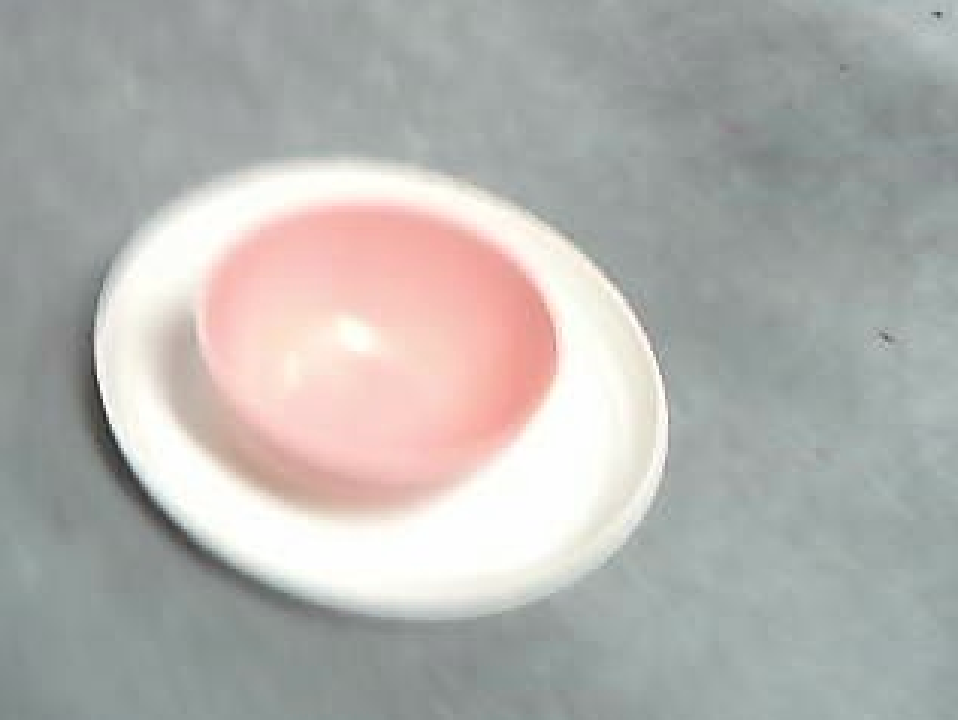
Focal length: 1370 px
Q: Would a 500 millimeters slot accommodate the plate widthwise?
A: Yes
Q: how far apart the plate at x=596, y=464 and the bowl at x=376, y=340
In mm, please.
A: Around 94 millimeters.
